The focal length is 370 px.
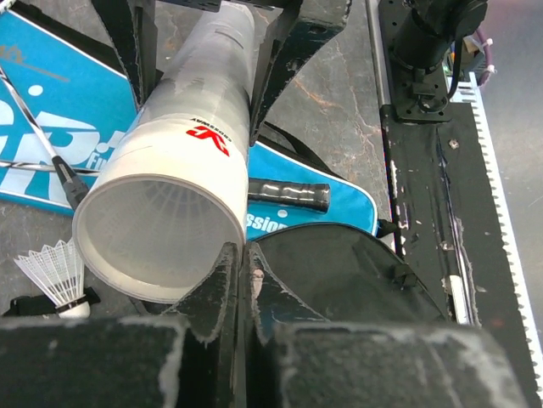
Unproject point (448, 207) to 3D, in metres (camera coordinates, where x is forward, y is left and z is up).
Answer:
(0.421, -0.196, -0.004)

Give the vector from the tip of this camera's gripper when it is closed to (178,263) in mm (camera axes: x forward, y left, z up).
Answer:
(14, 30, -8)

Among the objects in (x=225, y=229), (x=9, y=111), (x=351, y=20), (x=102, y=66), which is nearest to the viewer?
(x=225, y=229)

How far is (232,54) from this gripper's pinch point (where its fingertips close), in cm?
15.5

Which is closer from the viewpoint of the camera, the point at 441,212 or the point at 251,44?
the point at 251,44

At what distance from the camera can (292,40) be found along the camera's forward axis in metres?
0.17

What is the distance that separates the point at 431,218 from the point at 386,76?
0.630ft

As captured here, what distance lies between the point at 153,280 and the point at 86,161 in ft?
0.89

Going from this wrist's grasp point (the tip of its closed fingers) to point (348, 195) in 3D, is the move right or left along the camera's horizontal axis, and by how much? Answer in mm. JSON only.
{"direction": "right", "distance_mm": 92}

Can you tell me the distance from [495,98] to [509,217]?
16.2 centimetres

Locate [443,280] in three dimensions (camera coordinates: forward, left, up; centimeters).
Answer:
(39.1, -17.7, -7.9)

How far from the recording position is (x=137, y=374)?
0.099ft

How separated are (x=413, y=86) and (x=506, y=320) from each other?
0.916ft

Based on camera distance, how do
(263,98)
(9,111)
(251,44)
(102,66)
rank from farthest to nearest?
(102,66) → (9,111) → (251,44) → (263,98)

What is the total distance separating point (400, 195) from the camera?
421 mm

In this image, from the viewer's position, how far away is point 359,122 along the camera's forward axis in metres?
0.45

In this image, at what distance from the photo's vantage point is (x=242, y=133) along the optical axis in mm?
184

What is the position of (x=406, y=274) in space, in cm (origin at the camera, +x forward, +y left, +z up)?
(33.4, -11.9, -6.3)

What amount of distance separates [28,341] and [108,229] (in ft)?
0.42

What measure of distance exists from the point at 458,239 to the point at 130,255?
363 millimetres

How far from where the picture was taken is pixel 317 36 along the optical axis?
6.54 inches

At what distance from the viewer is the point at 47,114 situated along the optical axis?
39.5 centimetres

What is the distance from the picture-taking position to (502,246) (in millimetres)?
410

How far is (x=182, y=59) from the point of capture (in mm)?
224

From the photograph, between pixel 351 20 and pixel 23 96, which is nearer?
pixel 23 96

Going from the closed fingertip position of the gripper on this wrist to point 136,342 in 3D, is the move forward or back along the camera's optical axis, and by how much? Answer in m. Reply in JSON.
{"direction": "back", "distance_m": 0.117}

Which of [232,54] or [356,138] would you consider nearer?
[232,54]
